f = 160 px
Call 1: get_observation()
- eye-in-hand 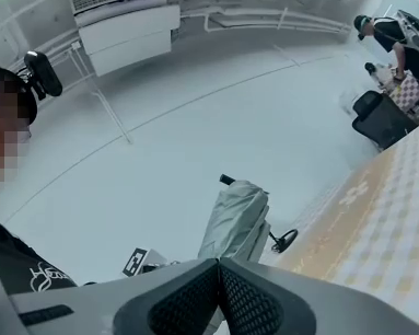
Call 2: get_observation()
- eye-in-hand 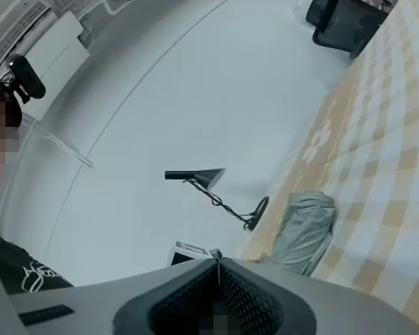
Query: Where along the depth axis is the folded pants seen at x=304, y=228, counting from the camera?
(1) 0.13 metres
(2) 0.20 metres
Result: (2)
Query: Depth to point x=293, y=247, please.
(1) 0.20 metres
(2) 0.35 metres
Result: (1)
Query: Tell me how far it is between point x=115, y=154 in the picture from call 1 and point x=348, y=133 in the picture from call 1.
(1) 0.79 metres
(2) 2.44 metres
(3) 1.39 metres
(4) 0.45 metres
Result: (2)
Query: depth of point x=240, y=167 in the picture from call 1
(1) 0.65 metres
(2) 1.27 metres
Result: (2)
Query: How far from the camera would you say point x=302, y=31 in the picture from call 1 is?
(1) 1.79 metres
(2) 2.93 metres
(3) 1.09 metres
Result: (2)
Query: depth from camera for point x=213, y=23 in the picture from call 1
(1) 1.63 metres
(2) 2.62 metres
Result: (1)
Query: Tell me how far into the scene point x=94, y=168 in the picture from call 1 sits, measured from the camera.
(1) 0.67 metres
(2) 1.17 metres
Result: (2)
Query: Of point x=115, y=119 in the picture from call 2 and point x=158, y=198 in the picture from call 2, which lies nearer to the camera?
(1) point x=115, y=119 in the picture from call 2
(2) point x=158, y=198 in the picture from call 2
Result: (2)
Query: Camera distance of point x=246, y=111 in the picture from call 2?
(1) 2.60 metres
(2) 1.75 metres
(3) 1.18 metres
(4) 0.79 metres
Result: (3)
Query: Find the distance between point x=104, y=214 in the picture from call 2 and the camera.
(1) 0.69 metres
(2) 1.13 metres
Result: (2)
